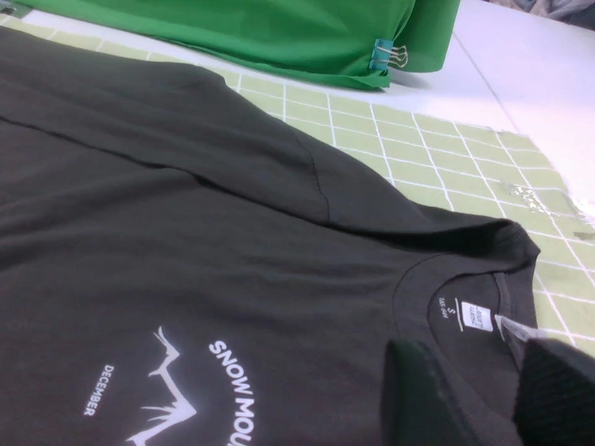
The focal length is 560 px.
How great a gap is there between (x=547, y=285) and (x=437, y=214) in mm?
94

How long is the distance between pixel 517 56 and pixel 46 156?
81.4 centimetres

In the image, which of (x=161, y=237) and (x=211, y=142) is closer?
(x=161, y=237)

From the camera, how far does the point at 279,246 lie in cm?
37.7

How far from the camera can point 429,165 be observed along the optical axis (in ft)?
1.77

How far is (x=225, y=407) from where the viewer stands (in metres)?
0.27

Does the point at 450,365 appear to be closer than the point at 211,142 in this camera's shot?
Yes

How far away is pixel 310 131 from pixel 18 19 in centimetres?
33.1

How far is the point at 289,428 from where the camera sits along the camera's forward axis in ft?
0.87

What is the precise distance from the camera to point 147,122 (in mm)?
450

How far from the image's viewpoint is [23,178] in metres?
0.36

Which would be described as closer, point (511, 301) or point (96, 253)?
point (96, 253)

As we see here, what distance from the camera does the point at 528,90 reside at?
814 mm

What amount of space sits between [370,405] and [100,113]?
30.8 cm

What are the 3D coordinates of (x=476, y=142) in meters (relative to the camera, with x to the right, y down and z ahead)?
(0.191, -0.086, 0.614)

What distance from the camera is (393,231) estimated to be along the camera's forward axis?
0.42 m

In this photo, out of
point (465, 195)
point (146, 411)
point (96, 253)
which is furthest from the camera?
point (465, 195)

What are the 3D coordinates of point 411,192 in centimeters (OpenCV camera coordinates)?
(9.8, -2.6, 48.9)

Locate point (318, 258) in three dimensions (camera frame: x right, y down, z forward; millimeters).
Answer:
(14, 24, 379)

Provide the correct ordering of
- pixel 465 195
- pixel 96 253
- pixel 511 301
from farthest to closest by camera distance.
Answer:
pixel 465 195, pixel 511 301, pixel 96 253

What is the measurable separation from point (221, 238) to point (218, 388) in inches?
4.66

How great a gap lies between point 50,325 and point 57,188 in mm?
118

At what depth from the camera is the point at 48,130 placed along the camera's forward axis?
410 mm
